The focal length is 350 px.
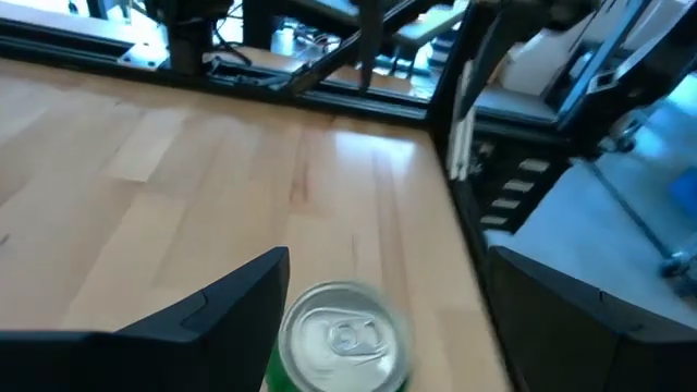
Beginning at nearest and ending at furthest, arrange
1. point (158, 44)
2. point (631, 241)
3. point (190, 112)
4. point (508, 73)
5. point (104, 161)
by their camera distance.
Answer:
point (104, 161)
point (190, 112)
point (158, 44)
point (631, 241)
point (508, 73)

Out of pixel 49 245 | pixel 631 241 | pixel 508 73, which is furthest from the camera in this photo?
pixel 508 73

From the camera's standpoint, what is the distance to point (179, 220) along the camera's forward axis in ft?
1.065

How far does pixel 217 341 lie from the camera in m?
0.063

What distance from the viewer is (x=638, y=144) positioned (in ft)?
8.916

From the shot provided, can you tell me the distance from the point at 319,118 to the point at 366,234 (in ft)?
0.717

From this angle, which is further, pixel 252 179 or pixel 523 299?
pixel 252 179

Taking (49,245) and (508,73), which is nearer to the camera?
(49,245)

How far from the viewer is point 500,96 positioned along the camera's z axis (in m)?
3.114

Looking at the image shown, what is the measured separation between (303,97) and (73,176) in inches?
11.27

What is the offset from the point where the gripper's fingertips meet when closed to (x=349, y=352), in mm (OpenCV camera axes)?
(-11, 42, 31)

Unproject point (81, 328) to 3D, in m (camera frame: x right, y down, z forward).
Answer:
(-0.188, 0.089, 0.242)

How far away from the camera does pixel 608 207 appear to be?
2160 millimetres

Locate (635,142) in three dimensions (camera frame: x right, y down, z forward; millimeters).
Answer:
(2234, -454, 2744)

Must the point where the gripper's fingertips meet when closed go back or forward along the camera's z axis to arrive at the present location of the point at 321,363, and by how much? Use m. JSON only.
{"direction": "forward", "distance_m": 0.026}

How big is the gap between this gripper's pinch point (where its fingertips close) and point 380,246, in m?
0.246

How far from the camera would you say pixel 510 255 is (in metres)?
0.095

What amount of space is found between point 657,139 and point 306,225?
128.10 inches

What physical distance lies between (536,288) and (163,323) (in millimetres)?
77

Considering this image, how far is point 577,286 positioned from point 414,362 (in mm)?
225

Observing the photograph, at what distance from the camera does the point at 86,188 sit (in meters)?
0.330

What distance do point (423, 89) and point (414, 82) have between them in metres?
0.035

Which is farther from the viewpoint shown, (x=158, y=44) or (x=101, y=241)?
(x=158, y=44)

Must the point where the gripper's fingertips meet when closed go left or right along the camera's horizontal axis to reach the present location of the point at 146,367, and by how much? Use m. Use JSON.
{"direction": "left", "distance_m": 0.036}

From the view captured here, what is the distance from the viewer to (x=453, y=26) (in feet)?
2.342

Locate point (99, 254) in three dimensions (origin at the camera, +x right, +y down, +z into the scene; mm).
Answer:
(-205, 44, 284)

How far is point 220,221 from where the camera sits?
0.333 meters
